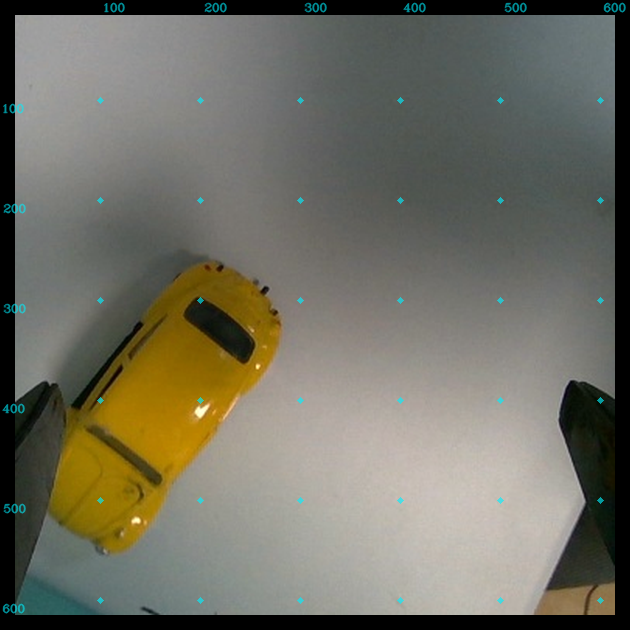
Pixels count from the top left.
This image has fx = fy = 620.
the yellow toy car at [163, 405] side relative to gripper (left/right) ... left
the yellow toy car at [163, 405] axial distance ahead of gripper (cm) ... 6
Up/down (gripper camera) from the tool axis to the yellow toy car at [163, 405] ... down
